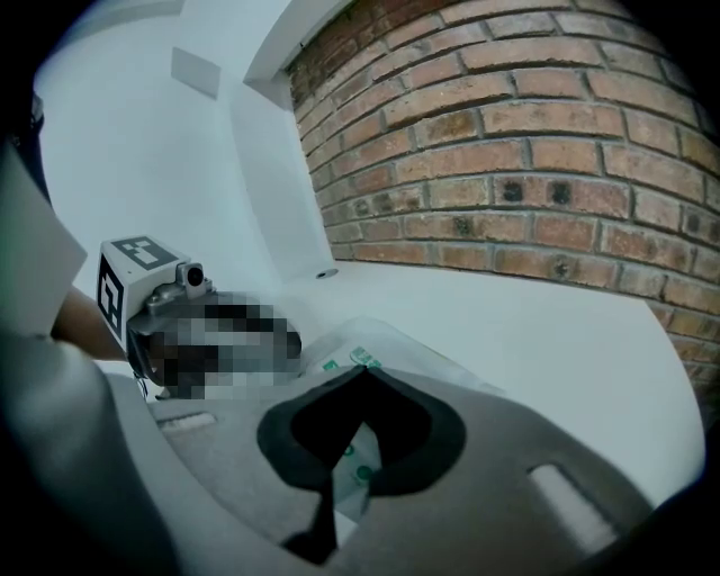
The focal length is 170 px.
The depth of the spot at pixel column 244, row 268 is 17 inches.
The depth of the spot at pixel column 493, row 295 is 10 inches.
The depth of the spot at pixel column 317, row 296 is 15 inches.
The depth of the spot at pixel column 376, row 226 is 16 inches.
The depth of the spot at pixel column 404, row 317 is 10 inches.
